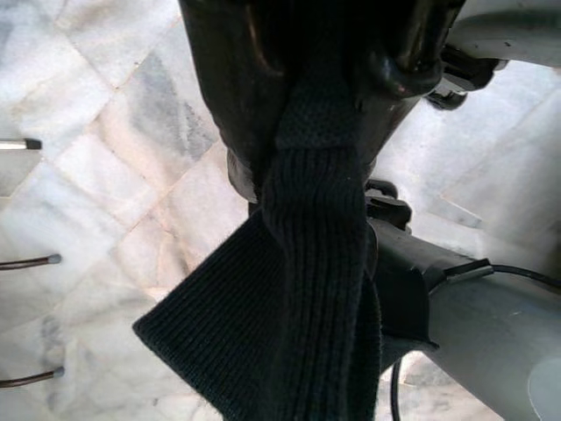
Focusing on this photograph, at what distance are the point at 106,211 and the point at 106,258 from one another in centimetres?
13.7

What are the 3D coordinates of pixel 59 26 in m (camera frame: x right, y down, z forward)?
(-0.494, -0.424, 0.782)

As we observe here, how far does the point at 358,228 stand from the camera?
60mm

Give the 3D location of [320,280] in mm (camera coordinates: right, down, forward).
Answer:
(7, 11, 61)

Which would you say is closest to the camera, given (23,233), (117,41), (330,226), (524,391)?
(330,226)

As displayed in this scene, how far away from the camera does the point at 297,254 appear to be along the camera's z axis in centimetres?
6.3

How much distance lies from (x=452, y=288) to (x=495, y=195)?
62.4 centimetres

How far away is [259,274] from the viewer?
3.05 inches

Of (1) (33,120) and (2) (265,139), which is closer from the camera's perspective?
(2) (265,139)

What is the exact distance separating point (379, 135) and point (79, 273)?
1.093 meters

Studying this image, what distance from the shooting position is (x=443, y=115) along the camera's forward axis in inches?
28.58

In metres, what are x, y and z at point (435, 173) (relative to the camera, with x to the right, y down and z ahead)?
(0.338, -0.093, 0.760)

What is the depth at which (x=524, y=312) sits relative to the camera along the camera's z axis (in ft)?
0.703

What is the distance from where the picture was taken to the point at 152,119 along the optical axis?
32.08 inches

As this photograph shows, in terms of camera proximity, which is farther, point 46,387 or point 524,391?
point 46,387

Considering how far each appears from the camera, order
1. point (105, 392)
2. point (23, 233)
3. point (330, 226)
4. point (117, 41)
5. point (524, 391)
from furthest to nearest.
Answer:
point (105, 392), point (23, 233), point (117, 41), point (524, 391), point (330, 226)

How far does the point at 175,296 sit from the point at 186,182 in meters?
0.803

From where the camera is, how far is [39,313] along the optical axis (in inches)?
40.94

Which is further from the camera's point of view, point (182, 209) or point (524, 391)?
point (182, 209)

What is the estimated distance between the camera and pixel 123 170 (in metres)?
0.860

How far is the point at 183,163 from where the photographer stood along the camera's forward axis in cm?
83.4

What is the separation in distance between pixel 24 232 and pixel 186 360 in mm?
1113

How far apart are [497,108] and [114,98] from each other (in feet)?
2.752
